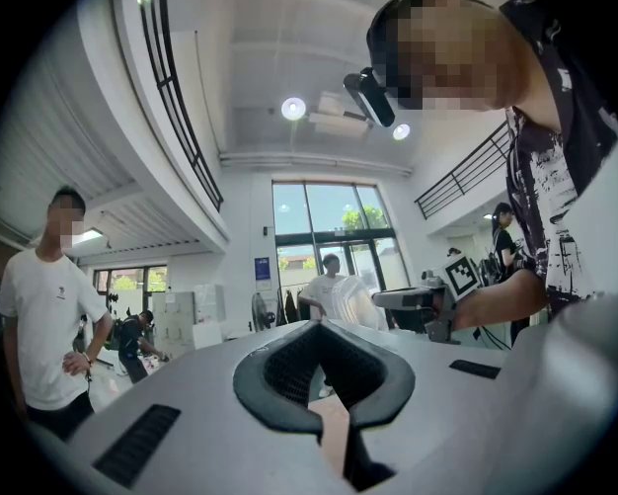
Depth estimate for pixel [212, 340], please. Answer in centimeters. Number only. 214.0
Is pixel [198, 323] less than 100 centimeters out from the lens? No.
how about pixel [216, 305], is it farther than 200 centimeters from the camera Yes.
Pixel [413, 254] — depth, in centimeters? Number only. 424.7
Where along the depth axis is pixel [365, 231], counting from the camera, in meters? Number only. 4.449
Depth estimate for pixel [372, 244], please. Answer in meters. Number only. 4.369
